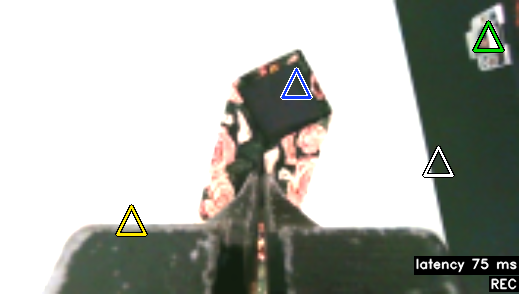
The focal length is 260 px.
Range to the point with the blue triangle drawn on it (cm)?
20.4
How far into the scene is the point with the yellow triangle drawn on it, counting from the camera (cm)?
19.1
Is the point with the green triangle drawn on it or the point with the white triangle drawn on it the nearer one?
point with the green triangle drawn on it
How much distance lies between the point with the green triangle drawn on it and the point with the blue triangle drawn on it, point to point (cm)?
11.6
